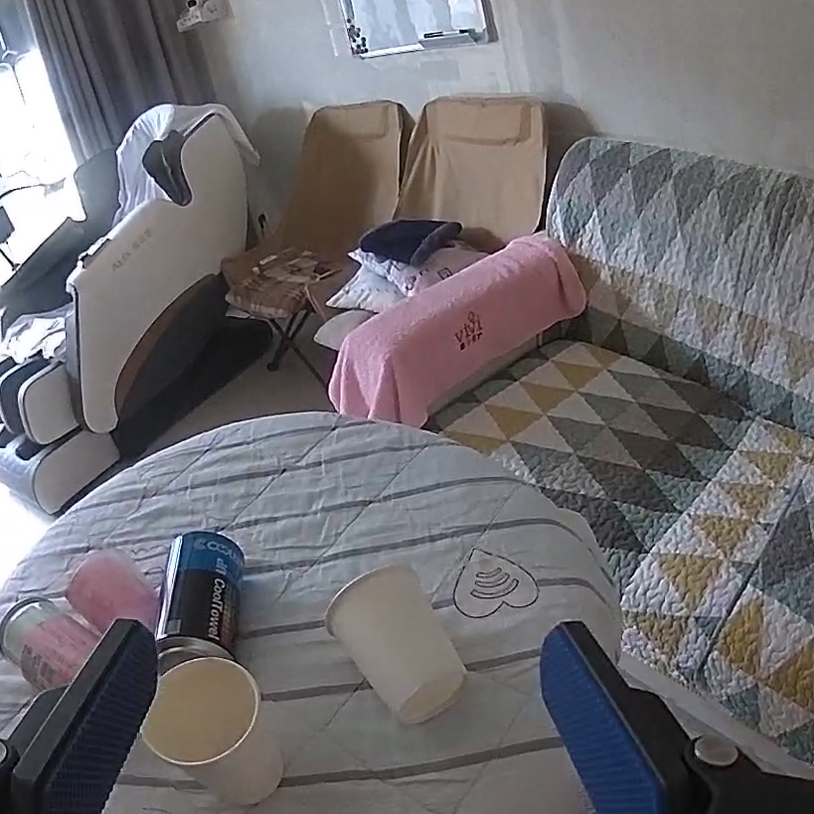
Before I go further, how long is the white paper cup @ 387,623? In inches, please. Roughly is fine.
4 in.
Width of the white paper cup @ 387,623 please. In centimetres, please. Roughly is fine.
6 cm.
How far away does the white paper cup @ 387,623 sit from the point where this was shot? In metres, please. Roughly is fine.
0.38 m.
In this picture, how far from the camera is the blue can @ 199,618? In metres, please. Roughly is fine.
0.42 m.
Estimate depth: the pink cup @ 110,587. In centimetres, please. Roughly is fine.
46 cm.
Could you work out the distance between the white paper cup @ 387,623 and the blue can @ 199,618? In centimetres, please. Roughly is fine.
14 cm.
